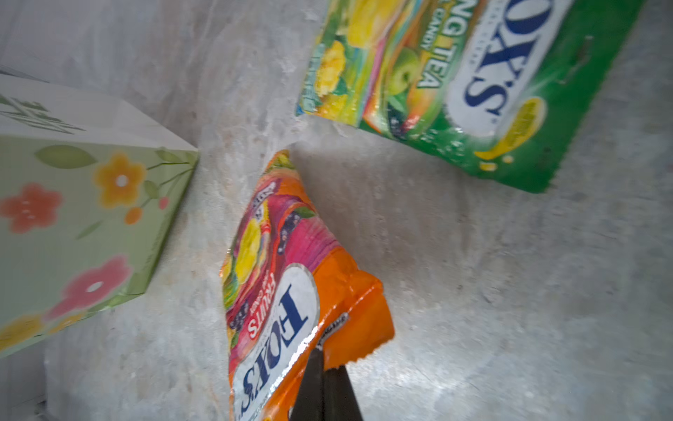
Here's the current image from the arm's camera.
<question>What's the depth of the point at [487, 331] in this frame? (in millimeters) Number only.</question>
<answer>134</answer>
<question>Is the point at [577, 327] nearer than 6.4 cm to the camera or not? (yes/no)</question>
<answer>no</answer>
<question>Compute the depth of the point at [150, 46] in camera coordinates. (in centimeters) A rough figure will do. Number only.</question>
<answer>33</answer>
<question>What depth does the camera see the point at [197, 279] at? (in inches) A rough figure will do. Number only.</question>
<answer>11</answer>
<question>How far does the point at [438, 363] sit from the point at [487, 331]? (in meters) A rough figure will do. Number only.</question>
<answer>0.03</answer>
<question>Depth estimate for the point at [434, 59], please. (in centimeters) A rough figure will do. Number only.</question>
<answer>13</answer>
